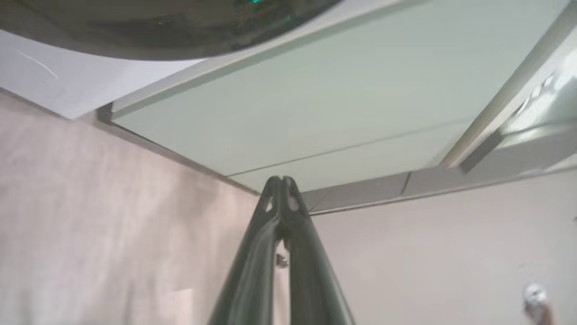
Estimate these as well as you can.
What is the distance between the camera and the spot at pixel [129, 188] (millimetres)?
550mm
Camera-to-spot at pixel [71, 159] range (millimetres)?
433mm
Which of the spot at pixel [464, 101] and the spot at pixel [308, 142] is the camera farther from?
the spot at pixel [308, 142]
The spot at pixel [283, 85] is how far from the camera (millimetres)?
385mm
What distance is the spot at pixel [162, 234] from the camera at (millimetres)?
621mm
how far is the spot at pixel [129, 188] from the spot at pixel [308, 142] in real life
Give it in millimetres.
474mm
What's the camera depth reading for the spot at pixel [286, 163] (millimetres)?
745mm
